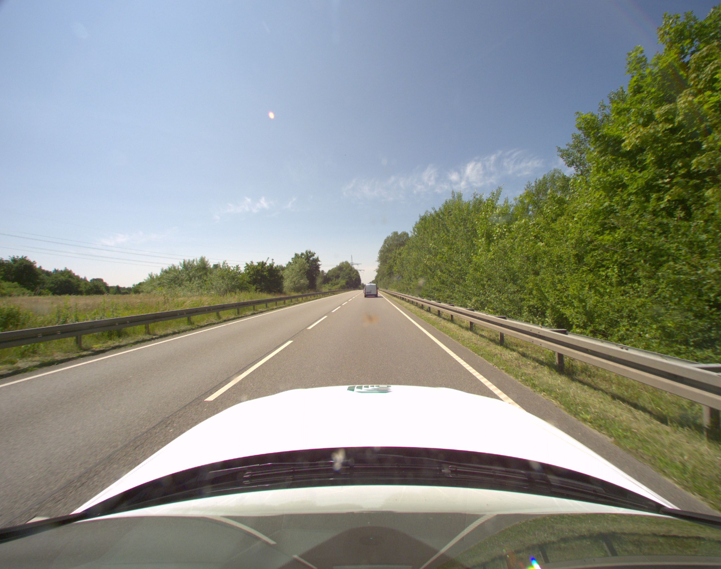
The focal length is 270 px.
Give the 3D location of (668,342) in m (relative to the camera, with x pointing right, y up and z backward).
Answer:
(5.18, -1.01, -4.61)

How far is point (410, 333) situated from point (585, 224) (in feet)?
22.4

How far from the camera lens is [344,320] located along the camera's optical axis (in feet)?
38.9

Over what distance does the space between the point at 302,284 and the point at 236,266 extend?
14.2 metres

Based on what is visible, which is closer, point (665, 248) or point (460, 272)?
point (665, 248)

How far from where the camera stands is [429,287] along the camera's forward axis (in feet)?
69.4

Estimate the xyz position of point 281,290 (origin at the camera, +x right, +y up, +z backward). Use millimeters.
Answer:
(-11050, -1016, -35639)

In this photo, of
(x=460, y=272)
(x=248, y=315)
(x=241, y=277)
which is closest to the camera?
(x=248, y=315)

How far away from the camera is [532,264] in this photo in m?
9.36

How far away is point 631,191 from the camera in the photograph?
653cm

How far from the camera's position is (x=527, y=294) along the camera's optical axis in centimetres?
916

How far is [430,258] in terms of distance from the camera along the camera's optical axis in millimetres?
19517

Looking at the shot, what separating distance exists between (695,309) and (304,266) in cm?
4353

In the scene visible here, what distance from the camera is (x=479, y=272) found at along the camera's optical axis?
11.9 m

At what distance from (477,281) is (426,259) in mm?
10729

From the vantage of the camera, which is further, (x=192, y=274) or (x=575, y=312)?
(x=192, y=274)

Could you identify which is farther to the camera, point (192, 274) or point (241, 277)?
point (192, 274)

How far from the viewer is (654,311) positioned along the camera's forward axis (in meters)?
4.57

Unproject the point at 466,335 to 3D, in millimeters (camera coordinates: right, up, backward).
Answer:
(2847, -1454, -7604)

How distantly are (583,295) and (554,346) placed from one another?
11.3ft

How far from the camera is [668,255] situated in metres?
4.36

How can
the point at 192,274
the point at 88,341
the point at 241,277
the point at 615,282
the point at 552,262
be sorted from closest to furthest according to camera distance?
the point at 615,282, the point at 88,341, the point at 552,262, the point at 241,277, the point at 192,274

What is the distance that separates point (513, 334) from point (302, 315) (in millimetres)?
10901
